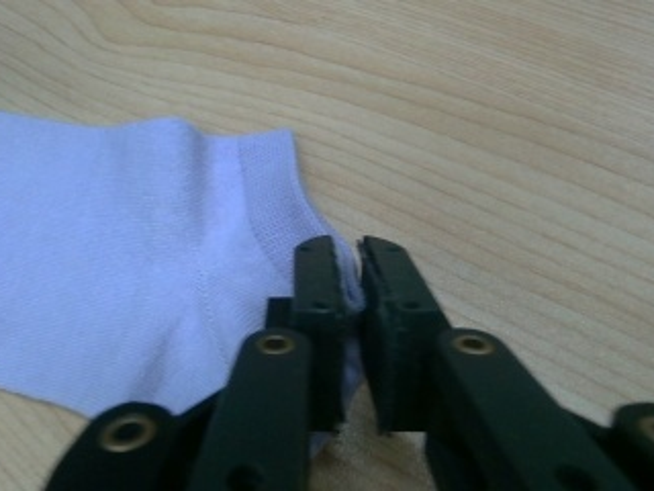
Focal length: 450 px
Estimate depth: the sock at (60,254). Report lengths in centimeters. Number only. 10.3
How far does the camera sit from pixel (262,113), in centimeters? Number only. 14.3
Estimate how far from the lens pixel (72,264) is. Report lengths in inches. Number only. 4.0
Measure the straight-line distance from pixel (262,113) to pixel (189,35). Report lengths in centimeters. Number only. 5.0
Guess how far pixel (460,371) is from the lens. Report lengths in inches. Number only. 2.5
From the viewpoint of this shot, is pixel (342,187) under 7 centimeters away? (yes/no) No
